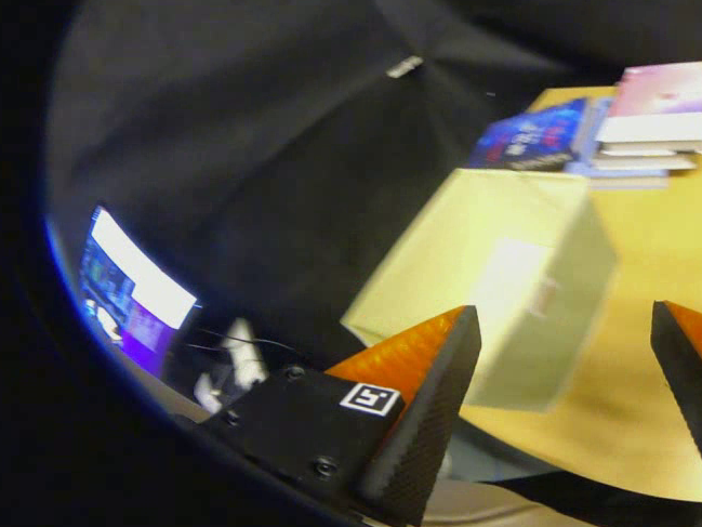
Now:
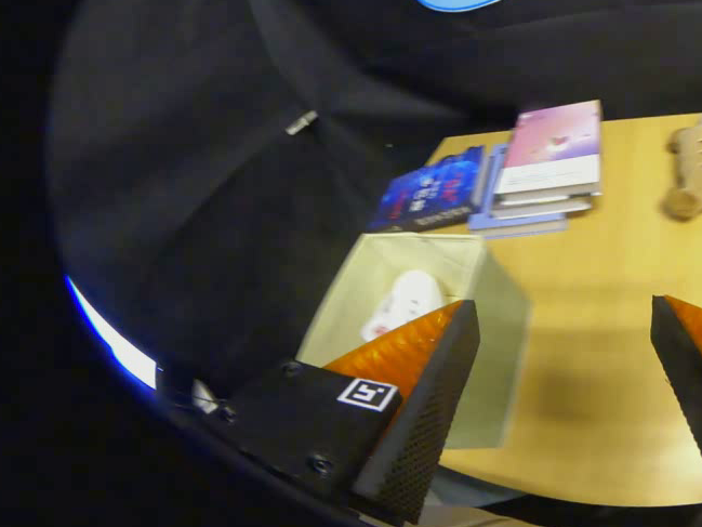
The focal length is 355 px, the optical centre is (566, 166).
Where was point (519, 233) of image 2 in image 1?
[618, 186]
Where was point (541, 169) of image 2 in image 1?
[647, 121]
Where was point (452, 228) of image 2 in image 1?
[551, 173]
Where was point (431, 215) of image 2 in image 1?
[529, 160]
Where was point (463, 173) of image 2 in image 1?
[567, 121]
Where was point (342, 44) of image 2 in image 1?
out of view
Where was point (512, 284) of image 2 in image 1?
[603, 238]
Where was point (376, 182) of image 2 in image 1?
[475, 126]
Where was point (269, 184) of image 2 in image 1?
[363, 126]
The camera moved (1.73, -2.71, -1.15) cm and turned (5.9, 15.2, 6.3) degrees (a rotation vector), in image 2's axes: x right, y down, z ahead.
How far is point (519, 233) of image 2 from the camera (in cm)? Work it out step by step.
In image 1: (618, 186)
Lens distortion: too large to triangulate
Estimated depth: about 57.6 cm
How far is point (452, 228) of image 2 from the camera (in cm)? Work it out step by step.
In image 1: (551, 173)
Lens distortion: too large to triangulate
Estimated depth: about 61.2 cm
